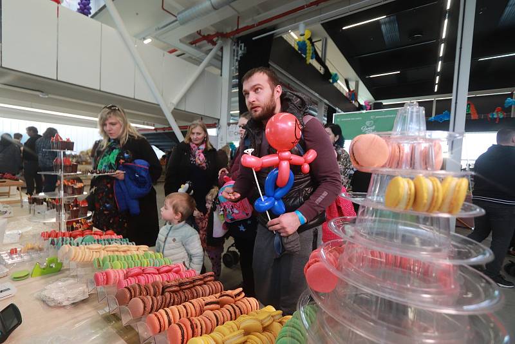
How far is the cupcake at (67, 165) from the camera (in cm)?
159.8
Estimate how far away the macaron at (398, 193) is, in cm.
44.2
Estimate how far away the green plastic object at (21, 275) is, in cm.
103.3
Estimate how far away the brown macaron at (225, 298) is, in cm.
80.4
